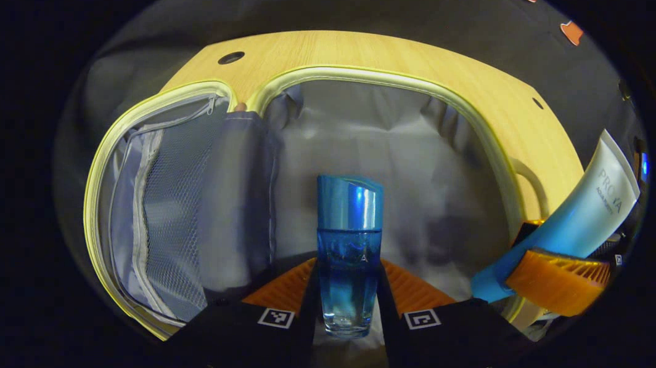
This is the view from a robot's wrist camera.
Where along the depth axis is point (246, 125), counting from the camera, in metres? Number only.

0.129

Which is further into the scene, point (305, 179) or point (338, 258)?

point (305, 179)

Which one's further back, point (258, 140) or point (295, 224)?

point (295, 224)

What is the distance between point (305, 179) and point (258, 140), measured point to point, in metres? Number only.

0.065

